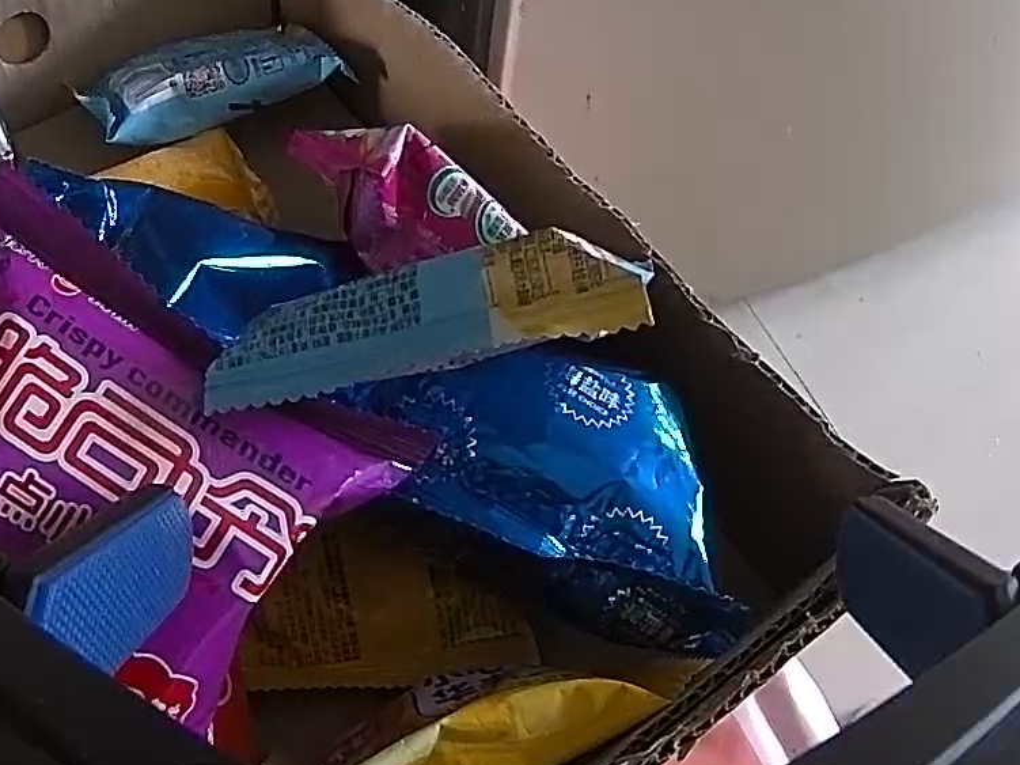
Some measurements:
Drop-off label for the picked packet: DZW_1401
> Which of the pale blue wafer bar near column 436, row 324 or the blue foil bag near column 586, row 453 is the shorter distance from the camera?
pale blue wafer bar
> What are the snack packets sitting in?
an open cardboard box
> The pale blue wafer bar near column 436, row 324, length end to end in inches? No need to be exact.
3
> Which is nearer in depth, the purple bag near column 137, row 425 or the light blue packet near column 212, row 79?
purple bag
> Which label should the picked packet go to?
DZW_1401
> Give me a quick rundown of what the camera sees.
A cardboard box holds a jumble of snack packets in purple, blue, pink, yellow and light blue wrappers. Two gripper fingers with blue pads show at the lower left and right. A pale floor is visible outside the box.
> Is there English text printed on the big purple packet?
Yes, it has English text on it.
